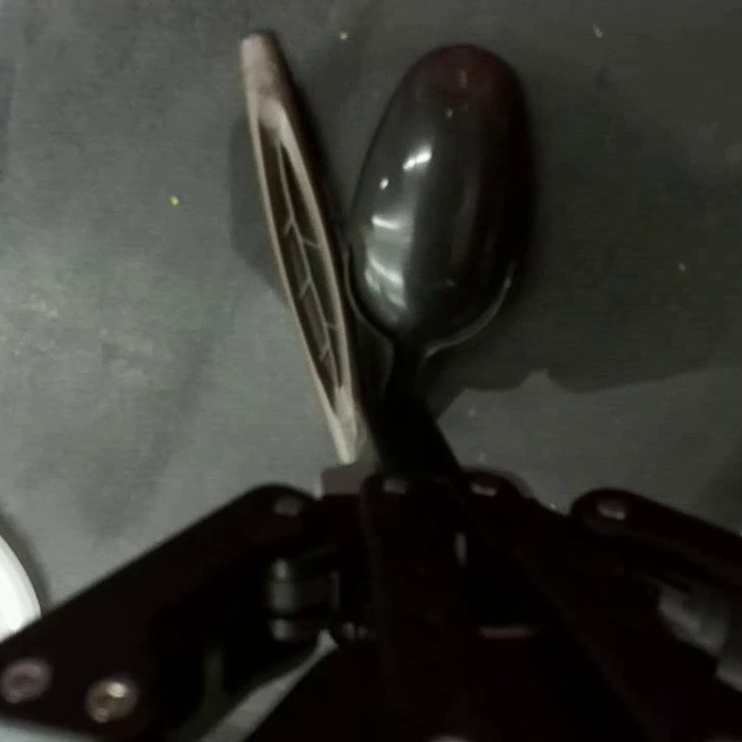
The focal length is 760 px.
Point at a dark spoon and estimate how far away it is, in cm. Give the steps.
Location: (442, 183)
Opposite edges: (350, 242), (511, 275)
Size in the image = sqrt((511 - 350)^2 + (275 - 242)^2) = 164 px
Physical size: about 3.3 cm
Depth = focal length * physical size / size in the image = 760 * 3.3 / 164 = 15.3 cm
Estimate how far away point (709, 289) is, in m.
0.16
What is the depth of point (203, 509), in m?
0.21
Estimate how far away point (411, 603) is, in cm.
9.0
